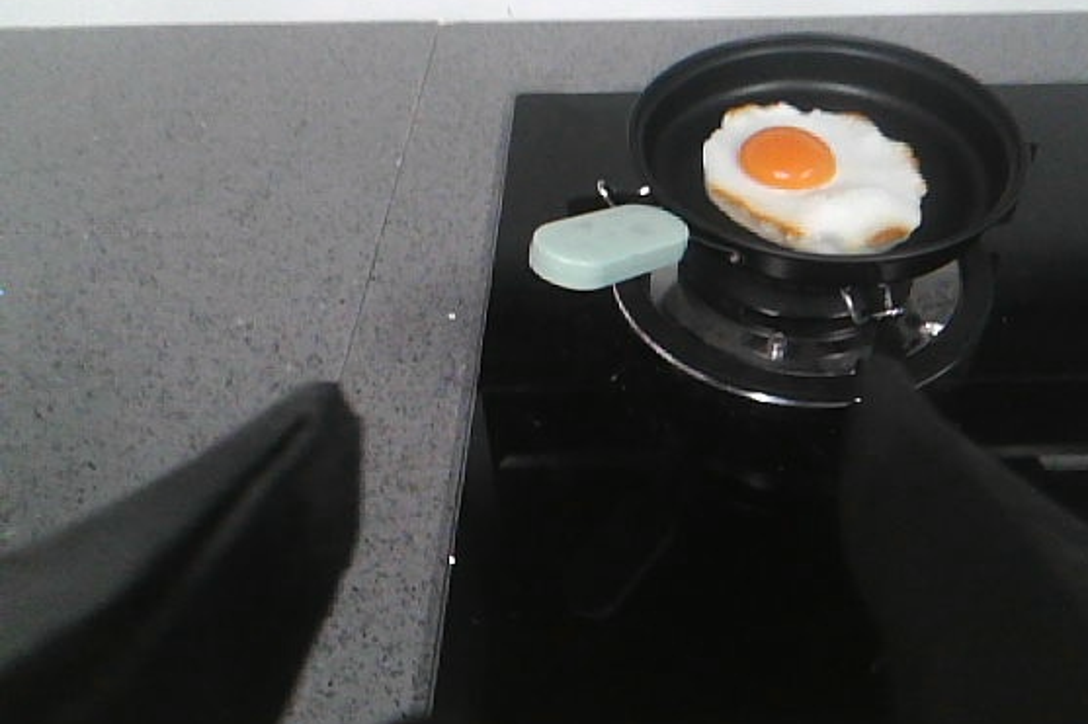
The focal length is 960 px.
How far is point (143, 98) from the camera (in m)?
0.589
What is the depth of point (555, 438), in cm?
38.8
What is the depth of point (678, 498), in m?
0.365
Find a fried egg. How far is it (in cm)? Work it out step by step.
Location: (807, 178)
Edges: (703, 165), (924, 194)
Size in the image = √((924 − 703)² + (194 − 165)²) = 223 px
Physical size ≈ 9.1 cm
Depth = focal length × physical size / size in the image = 960 × 9.1 / 223 = 39.2 cm
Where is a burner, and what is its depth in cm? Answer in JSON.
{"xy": [792, 342], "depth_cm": 40.6}
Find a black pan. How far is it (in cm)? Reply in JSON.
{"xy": [979, 147], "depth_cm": 40.8}
